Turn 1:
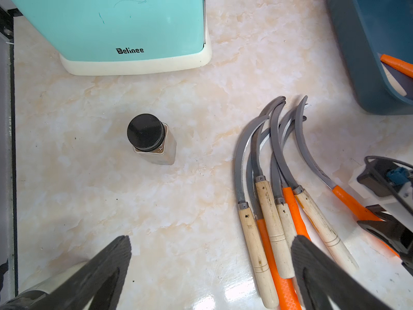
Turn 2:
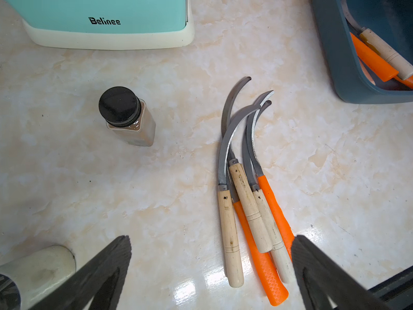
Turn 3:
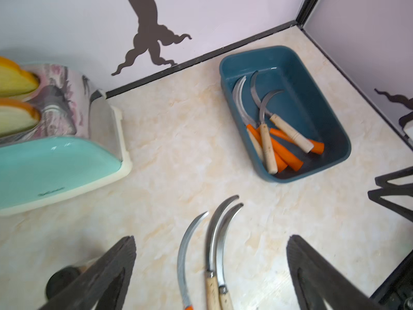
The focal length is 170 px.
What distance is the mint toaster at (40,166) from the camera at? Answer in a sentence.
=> The estimated depth of the mint toaster at (40,166) from the camera is 0.252 meters.
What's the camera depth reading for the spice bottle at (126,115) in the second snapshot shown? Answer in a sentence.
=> The spice bottle at (126,115) in the second snapshot shown sits 0.193 meters from the camera.
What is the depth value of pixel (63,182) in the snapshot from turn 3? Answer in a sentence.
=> In camera coordinates, pixel (63,182) in the snapshot from turn 3 has a depth of 0.319 meters.
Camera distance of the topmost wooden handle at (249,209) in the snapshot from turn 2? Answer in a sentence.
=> Relative to the camera, the topmost wooden handle at (249,209) in the snapshot from turn 2 sits at a depth of 0.262 meters.
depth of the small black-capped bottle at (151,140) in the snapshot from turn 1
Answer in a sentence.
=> The camera's distance to the small black-capped bottle at (151,140) in the snapshot from turn 1 comes out to 0.206 meters.
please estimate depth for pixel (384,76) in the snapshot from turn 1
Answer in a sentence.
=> In camera coordinates, pixel (384,76) in the snapshot from turn 1 has a depth of 0.274 meters.
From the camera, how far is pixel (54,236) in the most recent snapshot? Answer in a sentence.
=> The camera sees pixel (54,236) in the most recent snapshot at a depth of 0.362 meters.
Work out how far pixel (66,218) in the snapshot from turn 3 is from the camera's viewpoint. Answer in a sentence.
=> The range from the camera to pixel (66,218) in the snapshot from turn 3 is 0.373 meters.
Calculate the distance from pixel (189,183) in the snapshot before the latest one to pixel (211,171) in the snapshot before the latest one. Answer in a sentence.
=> As the crow flies, pixel (189,183) in the snapshot before the latest one to pixel (211,171) in the snapshot before the latest one is 0.042 meters.
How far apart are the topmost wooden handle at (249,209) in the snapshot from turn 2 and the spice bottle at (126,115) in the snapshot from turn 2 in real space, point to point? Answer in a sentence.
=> The topmost wooden handle at (249,209) in the snapshot from turn 2 and the spice bottle at (126,115) in the snapshot from turn 2 sit about 0.207 meters from each other.
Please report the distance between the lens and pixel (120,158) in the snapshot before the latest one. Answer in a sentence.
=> Measured from the camera, pixel (120,158) in the snapshot before the latest one is 0.282 meters away.
